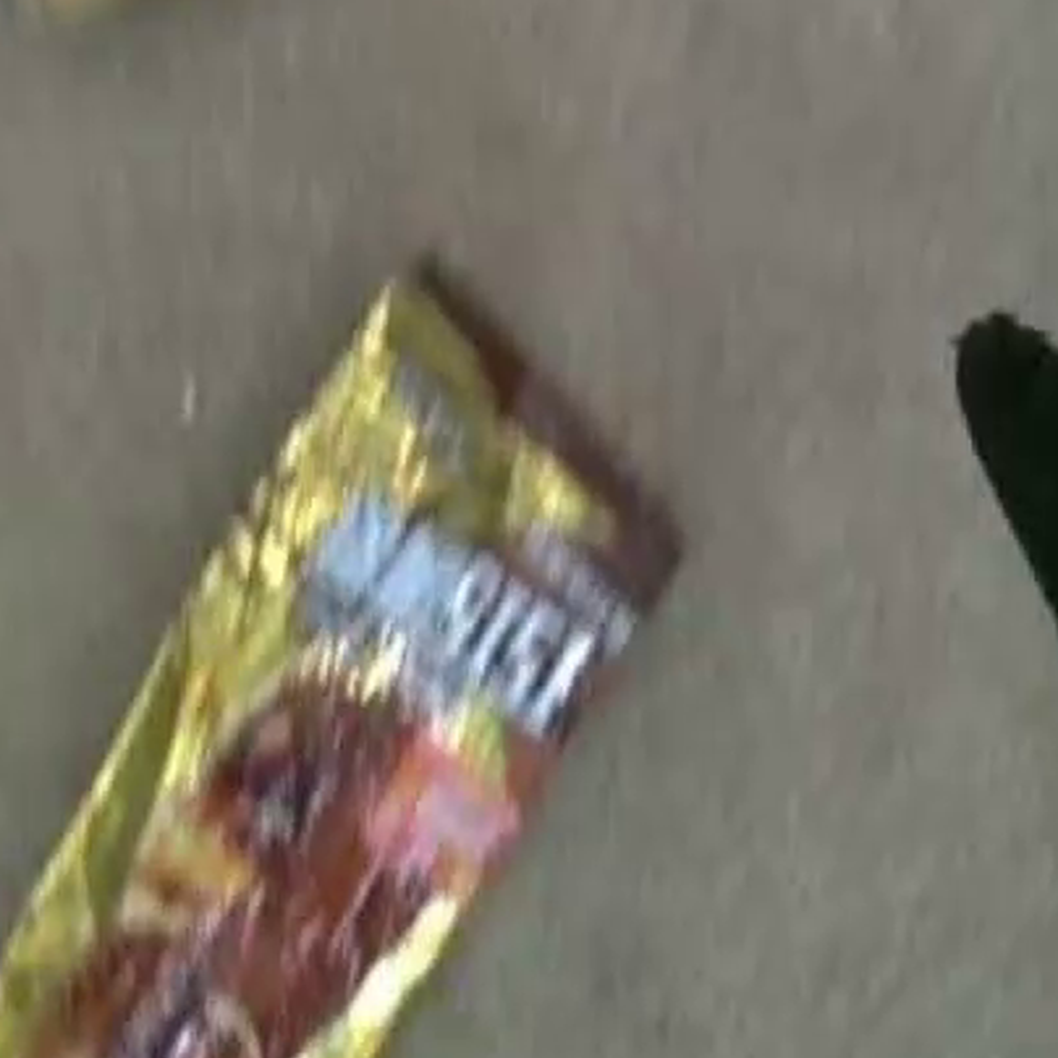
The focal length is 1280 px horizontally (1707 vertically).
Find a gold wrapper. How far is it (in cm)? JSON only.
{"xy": [318, 773], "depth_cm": 23.6}
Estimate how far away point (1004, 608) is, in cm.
26.8
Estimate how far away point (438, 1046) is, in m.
0.246
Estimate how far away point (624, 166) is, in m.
0.264
